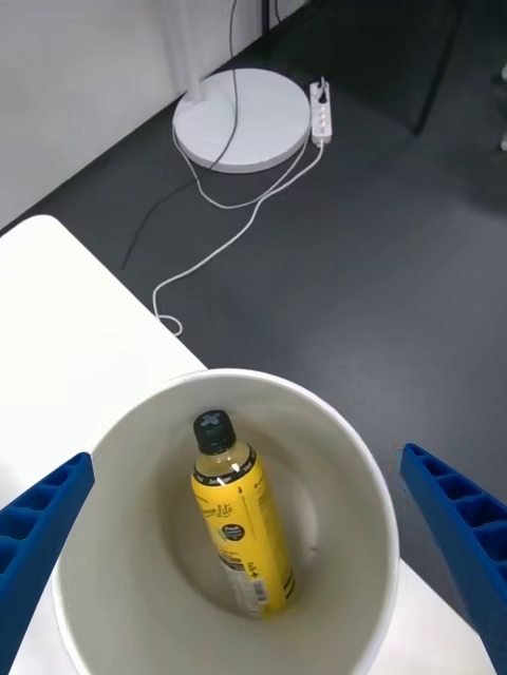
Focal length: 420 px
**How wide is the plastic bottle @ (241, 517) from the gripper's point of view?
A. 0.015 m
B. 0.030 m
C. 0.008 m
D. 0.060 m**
D.

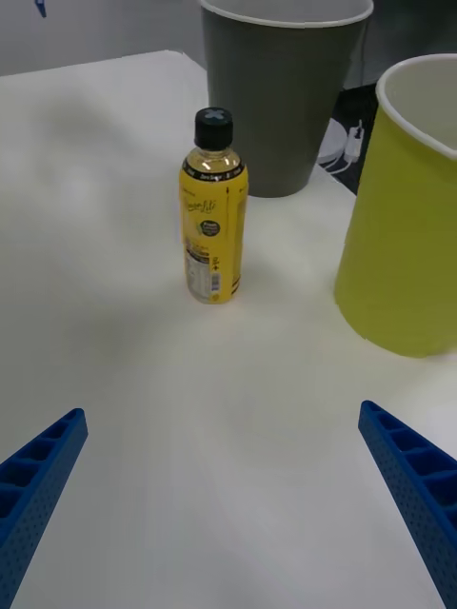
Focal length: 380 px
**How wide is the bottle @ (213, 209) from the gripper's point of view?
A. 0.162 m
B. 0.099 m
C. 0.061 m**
C.

